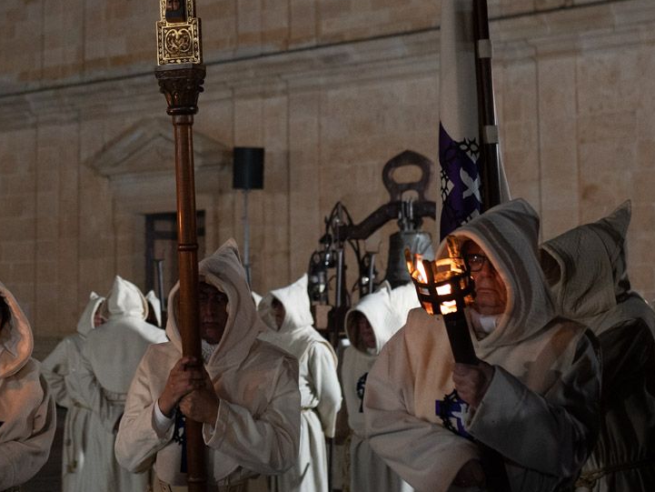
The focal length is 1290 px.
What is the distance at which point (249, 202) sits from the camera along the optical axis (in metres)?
18.5

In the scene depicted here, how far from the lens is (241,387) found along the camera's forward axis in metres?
4.68

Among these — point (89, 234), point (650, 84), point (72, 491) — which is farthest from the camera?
point (89, 234)

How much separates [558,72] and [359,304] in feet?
28.6

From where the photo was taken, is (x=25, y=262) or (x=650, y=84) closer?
(x=650, y=84)

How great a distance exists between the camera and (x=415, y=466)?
388 cm

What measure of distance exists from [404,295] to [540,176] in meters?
8.31

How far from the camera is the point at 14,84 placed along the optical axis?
70.1ft

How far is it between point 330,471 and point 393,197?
10.1 ft

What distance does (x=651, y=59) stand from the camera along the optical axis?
620 inches

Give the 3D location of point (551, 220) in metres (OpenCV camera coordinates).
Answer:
(2.72, -0.32, 16.21)

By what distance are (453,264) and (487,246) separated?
0.41m

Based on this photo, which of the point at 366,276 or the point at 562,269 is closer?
the point at 562,269

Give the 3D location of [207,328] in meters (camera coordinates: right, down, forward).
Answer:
(-0.44, 0.31, 4.81)

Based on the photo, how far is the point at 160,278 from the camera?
9637 mm

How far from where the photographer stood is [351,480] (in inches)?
305

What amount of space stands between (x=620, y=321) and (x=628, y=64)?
38.7ft

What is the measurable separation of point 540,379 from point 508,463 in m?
0.27

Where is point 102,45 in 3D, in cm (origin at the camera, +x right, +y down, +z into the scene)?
(-360, -321, 2038)

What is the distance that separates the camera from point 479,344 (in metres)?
4.08

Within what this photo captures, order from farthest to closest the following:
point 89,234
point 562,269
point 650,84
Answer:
point 89,234, point 650,84, point 562,269

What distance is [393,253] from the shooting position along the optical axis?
34.8 ft
